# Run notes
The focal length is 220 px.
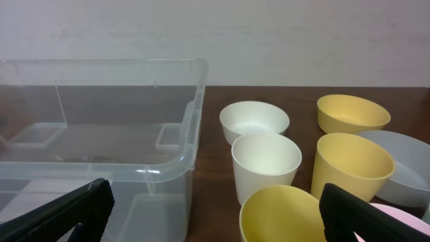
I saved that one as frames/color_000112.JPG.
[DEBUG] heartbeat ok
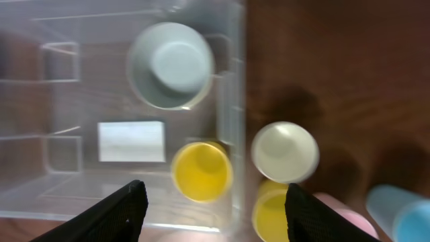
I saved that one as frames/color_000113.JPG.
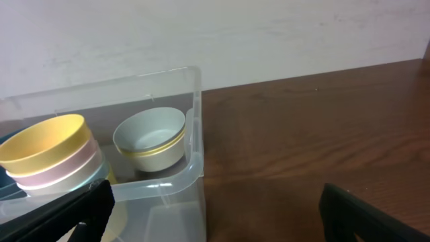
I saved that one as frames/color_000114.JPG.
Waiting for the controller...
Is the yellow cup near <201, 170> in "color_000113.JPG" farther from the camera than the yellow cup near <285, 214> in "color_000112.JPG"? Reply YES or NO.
YES
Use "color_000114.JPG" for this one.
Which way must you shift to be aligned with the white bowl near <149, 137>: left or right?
left
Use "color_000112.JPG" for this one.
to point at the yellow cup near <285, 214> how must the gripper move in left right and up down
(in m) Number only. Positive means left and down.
(-0.066, 0.090)
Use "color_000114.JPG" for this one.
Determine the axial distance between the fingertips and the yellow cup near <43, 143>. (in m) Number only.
0.128
